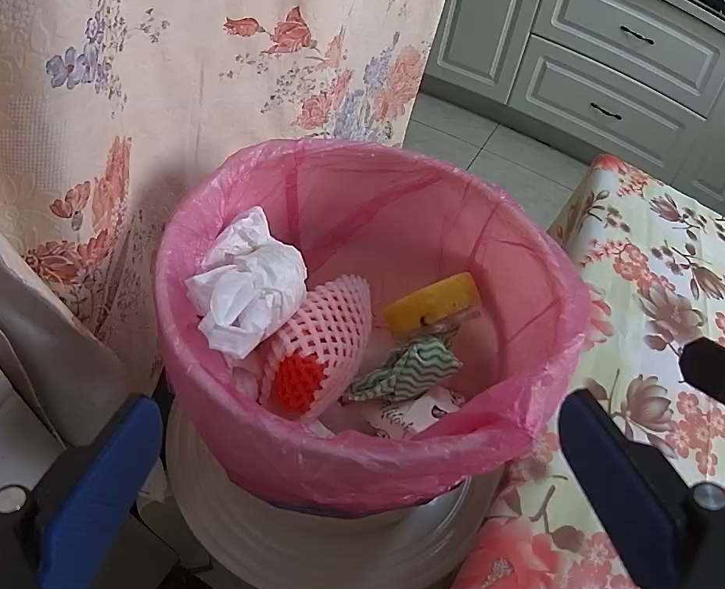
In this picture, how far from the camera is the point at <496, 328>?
The depth is 0.347 m.
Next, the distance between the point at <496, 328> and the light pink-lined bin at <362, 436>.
Roughly 0.183 m.
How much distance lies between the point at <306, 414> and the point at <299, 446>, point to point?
Roughly 0.116 m in a straight line.
